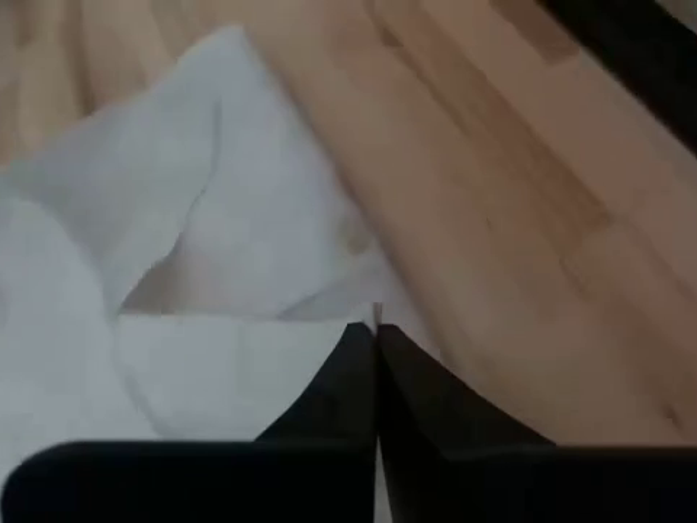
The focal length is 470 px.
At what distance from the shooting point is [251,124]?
24.4 centimetres

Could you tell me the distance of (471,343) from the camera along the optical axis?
7.00 inches

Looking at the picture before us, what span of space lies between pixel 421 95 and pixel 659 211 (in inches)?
4.39

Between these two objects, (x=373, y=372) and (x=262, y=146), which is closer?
(x=373, y=372)

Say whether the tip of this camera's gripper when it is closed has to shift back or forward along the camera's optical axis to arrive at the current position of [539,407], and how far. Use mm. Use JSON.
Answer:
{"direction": "forward", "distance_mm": 55}

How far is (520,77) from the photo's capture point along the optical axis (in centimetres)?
21.5

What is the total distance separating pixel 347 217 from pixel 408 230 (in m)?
0.028

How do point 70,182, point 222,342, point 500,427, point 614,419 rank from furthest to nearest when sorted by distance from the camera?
point 70,182
point 222,342
point 614,419
point 500,427

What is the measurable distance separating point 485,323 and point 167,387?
0.136 metres

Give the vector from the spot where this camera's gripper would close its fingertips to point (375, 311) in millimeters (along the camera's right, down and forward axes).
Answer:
(6, 1, 82)

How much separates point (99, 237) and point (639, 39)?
27.1 centimetres

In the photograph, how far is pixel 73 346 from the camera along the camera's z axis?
0.727 feet

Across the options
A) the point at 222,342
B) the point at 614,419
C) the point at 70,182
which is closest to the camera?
the point at 614,419

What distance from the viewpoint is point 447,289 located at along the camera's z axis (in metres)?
0.188

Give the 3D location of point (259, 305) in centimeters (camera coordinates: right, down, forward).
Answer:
(-4.0, 2.0, 20.6)

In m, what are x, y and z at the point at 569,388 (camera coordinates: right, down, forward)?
(0.076, 0.044, 0.164)

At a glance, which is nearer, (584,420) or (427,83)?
(584,420)

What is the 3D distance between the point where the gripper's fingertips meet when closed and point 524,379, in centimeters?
8.6

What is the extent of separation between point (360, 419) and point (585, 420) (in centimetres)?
12.7

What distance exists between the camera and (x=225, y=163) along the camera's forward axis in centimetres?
23.9

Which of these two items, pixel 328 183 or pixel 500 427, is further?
pixel 328 183

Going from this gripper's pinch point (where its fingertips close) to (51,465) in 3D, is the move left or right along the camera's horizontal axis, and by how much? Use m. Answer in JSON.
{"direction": "left", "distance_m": 0.027}

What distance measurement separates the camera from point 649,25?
8.01 inches

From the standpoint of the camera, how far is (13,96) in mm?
320

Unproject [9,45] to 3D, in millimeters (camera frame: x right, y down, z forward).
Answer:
(-263, -168, 347)

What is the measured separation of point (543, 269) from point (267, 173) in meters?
0.132

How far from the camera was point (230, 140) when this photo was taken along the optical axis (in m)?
0.244
